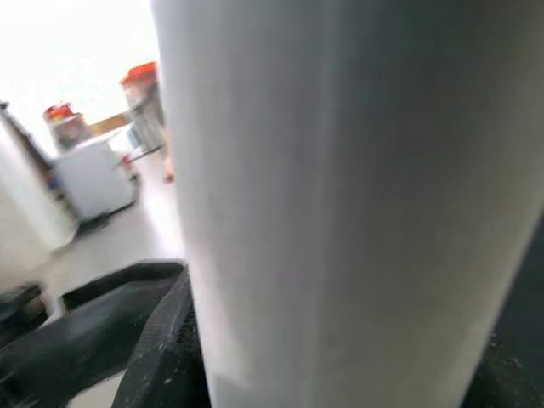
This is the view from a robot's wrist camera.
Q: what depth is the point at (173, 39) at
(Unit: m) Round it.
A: 0.07
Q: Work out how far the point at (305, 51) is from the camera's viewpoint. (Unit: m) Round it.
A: 0.06
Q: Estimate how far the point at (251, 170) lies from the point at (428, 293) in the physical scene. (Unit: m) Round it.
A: 0.04
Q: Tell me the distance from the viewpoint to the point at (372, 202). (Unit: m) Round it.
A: 0.06
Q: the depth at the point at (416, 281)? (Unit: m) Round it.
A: 0.07
